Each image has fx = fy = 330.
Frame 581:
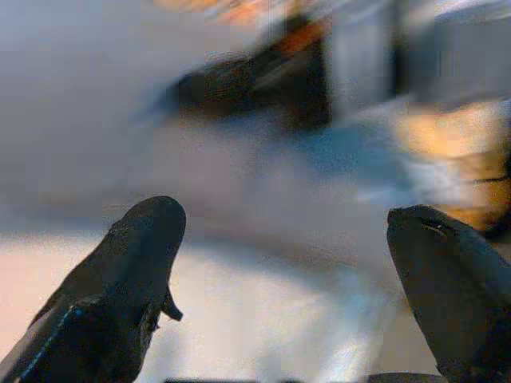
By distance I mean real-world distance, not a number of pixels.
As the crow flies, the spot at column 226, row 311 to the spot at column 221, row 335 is 0.019 m.
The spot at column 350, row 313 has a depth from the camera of 0.312 m.
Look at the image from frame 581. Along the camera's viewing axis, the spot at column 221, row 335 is 0.253 m out.
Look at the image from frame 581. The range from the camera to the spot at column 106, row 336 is 0.060 m.
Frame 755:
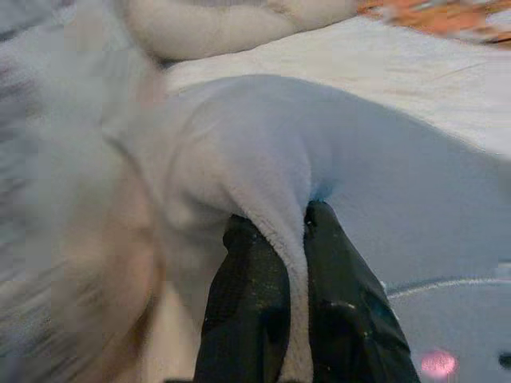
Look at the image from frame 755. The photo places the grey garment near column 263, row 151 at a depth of 0.085 m.
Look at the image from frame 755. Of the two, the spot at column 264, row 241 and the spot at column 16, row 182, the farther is the spot at column 16, row 182.
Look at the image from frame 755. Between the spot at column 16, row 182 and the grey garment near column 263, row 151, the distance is 0.197 m.
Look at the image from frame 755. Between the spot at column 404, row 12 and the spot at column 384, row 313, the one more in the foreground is the spot at column 384, row 313.
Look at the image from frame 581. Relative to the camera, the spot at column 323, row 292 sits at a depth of 0.313 m.
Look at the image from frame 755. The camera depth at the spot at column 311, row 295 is 0.063 m.
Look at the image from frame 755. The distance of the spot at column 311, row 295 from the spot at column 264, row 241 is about 0.015 m.
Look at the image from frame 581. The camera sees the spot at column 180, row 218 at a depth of 0.099 m.
